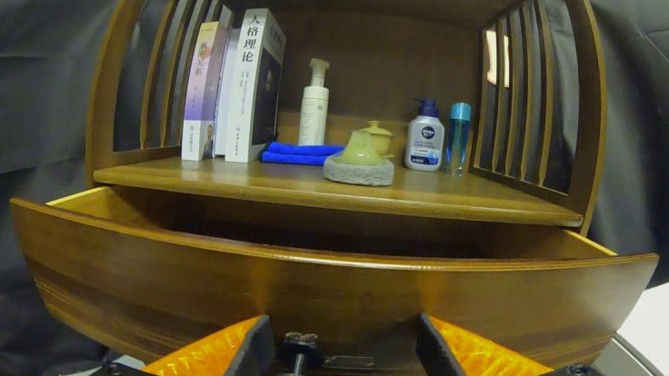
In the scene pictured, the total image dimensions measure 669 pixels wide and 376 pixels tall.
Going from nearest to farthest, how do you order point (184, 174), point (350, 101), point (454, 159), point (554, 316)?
1. point (554, 316)
2. point (184, 174)
3. point (454, 159)
4. point (350, 101)

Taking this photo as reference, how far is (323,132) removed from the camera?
1.596ft

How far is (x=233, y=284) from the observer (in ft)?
0.450

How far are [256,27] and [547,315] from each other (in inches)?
19.21

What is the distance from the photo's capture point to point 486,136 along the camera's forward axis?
0.517 m

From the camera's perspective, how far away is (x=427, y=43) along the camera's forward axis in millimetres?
527

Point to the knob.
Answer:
(297, 374)

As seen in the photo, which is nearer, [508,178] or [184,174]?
[184,174]

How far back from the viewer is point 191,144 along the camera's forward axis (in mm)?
385

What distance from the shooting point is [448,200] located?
0.253 meters

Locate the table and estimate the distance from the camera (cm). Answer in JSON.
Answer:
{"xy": [344, 194], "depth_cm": 24.3}

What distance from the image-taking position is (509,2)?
0.346 m

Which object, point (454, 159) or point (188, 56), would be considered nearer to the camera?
point (188, 56)

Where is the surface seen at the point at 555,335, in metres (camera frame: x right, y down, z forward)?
(0.154, 0.116, 0.139)

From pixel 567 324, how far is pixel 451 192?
0.191 meters

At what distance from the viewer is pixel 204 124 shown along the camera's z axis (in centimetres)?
39.2

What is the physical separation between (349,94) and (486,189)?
0.343 m

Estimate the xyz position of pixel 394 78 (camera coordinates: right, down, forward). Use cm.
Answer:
(11.6, -25.1, 54.7)

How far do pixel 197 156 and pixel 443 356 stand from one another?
0.399 m
